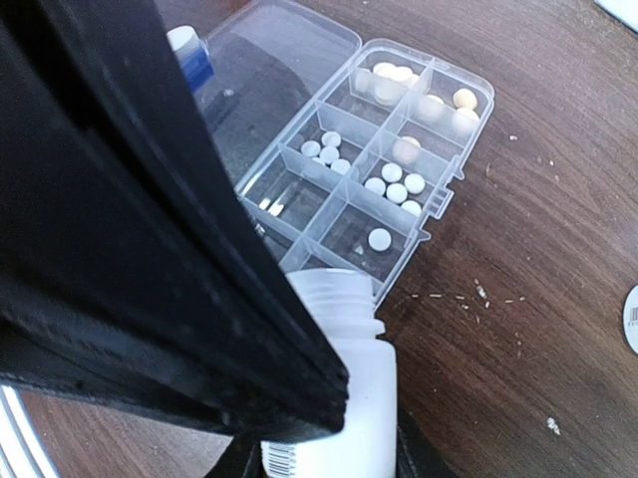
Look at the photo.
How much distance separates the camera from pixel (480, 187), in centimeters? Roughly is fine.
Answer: 13
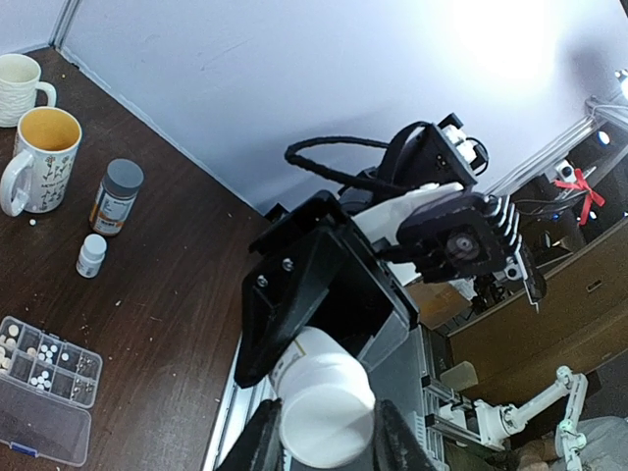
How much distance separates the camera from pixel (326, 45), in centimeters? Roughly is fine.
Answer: 55
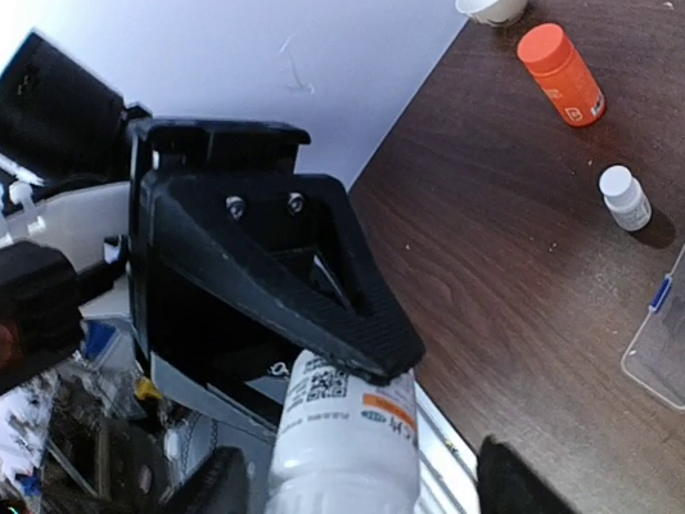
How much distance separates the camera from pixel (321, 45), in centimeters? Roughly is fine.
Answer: 64
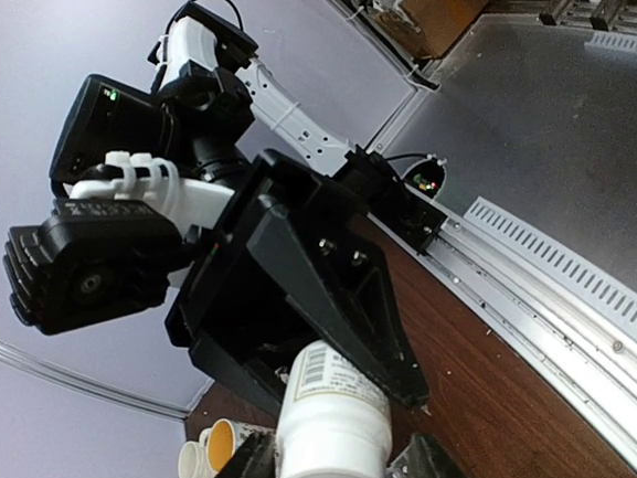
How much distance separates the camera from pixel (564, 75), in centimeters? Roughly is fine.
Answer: 45
